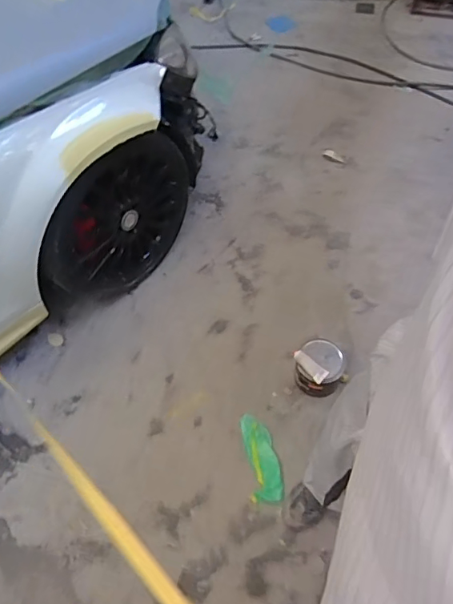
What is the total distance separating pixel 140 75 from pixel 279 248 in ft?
2.669

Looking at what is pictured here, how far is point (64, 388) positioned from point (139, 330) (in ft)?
1.096

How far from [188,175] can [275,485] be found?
1129 millimetres

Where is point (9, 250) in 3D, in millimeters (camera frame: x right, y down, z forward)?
(-619, -147, 1352)

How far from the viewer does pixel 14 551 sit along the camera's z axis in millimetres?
1365

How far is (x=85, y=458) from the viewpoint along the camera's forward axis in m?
1.444

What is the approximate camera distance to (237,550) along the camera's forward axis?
1354mm

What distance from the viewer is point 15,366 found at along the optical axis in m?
1.655

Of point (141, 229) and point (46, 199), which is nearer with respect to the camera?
point (46, 199)

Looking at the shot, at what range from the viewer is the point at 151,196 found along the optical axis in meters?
1.670

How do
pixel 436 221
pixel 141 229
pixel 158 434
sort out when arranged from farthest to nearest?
pixel 436 221
pixel 141 229
pixel 158 434

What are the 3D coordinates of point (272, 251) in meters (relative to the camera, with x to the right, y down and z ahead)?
(0.183, -0.202, 1.883)

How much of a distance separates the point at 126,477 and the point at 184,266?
80.1 centimetres

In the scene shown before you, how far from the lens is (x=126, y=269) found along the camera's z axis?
5.719ft

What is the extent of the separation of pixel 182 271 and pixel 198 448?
0.680 m

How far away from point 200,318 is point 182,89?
0.814 m

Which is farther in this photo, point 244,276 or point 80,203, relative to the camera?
point 244,276

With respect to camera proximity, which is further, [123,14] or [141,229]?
[141,229]

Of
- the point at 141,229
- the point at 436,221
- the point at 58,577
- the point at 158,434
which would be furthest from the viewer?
the point at 436,221

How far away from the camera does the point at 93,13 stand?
1.427 metres

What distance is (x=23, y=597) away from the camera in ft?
4.310

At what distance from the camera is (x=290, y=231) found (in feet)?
6.359

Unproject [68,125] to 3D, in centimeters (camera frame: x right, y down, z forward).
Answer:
(-43.8, -48.9, 130.7)
